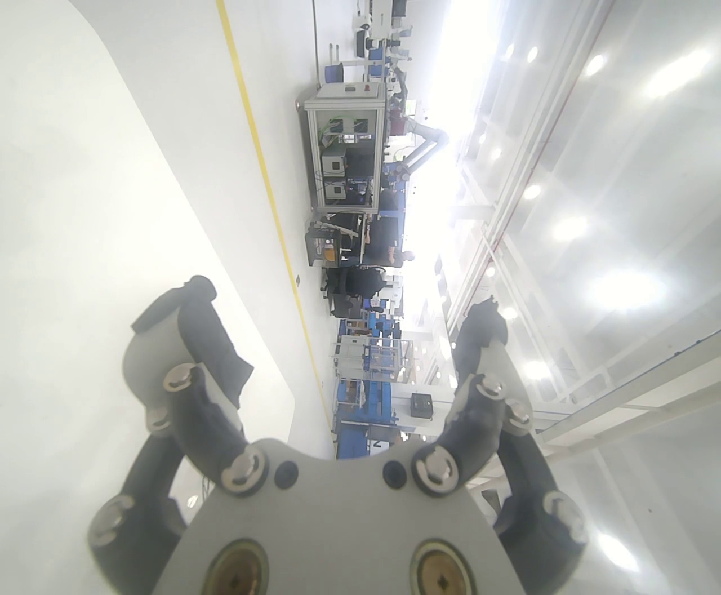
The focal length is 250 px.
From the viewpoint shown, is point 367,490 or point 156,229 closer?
point 367,490

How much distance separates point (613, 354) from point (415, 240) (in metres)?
4.00

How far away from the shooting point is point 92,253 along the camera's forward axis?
272mm

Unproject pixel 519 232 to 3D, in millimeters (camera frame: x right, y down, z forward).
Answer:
(3558, -1295, 5198)

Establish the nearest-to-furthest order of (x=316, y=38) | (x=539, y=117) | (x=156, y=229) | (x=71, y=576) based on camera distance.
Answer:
(x=71, y=576) < (x=156, y=229) < (x=316, y=38) < (x=539, y=117)

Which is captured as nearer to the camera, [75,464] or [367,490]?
[367,490]

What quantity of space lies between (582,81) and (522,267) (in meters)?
2.99

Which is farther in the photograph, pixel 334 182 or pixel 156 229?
pixel 334 182

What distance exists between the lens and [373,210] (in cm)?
331.1

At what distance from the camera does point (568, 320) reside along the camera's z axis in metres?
4.07

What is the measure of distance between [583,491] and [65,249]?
6202 mm

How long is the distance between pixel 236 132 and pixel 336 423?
574.9 cm

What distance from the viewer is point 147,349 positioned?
0.09 metres

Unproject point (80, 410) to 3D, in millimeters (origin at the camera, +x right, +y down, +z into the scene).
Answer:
(-271, 116, 255)

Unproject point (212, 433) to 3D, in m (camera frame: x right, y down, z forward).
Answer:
(-0.038, 0.039, 0.072)

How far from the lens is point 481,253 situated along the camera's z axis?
596.9 centimetres

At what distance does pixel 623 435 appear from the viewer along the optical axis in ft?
11.09

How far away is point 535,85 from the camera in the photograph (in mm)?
4600

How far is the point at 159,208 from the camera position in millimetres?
356

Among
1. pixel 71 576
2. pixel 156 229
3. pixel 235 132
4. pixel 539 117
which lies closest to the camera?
pixel 71 576

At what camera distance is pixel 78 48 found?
0.26 m

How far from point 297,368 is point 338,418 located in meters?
3.13

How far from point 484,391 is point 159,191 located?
0.45m
